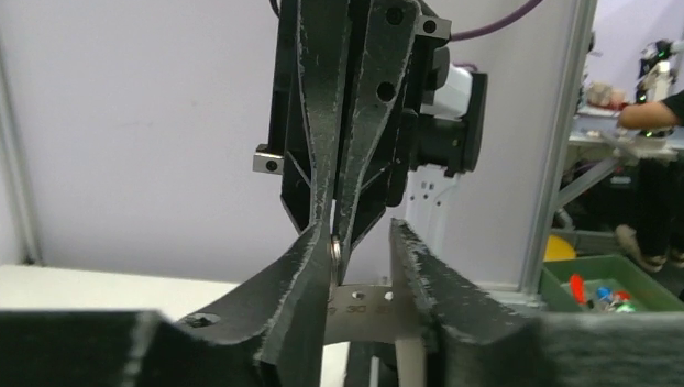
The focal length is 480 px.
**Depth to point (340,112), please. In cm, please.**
19.3 centimeters

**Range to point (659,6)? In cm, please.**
303.0 centimeters

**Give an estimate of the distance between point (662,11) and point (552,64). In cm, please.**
308.6 centimeters

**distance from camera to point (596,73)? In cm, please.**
322.0 centimeters

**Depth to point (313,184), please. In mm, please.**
179 millimeters

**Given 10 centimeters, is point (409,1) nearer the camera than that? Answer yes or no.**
no

